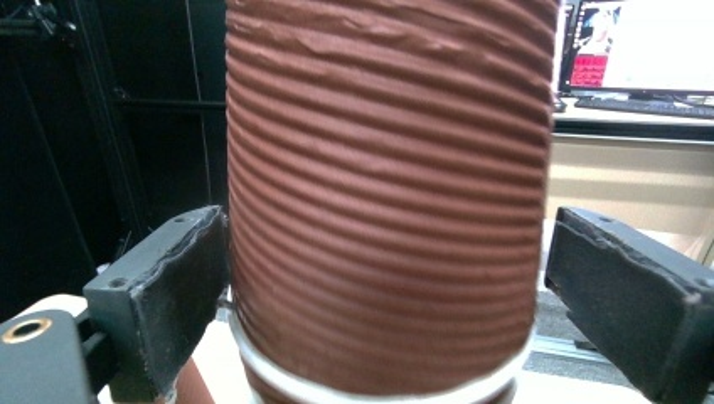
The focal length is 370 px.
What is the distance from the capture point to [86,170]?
1.271m

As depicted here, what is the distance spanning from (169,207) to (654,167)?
72.33 inches

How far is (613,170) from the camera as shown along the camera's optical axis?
4.465ft

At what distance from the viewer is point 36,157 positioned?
1113 millimetres

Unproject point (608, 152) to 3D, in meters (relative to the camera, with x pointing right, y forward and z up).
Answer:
(0.932, 1.341, 0.182)

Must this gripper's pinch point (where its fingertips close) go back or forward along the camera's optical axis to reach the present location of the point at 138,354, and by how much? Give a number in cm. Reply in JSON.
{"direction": "back", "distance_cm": 4.9}

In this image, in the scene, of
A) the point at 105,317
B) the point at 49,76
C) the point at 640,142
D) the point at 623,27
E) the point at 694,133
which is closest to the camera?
the point at 105,317

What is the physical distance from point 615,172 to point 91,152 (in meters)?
1.906

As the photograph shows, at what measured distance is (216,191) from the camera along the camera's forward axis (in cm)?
136.9

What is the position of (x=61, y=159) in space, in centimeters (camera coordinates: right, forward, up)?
(-96.2, 118.5, 13.9)

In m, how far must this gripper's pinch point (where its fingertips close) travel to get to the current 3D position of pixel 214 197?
1.378

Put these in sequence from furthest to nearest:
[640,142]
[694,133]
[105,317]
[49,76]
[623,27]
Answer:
[623,27], [640,142], [49,76], [694,133], [105,317]

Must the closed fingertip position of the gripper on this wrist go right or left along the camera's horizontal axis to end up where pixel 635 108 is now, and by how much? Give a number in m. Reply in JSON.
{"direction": "right", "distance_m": 1.077}

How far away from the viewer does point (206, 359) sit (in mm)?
441

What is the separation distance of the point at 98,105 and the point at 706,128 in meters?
1.815

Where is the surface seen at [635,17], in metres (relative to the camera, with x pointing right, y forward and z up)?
(1.141, 1.484, 0.751)

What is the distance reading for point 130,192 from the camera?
1.356m

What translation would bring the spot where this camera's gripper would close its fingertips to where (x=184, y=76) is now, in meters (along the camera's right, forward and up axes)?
(-0.570, 1.078, 0.415)

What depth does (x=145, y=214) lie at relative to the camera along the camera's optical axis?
1435 millimetres

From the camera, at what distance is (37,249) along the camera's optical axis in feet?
3.761

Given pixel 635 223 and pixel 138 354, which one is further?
pixel 635 223

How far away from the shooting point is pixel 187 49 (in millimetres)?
1152

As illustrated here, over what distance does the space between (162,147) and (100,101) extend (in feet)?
0.759

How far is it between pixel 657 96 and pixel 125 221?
7.369 feet

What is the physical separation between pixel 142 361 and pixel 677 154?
1.711 meters

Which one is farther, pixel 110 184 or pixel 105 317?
pixel 110 184
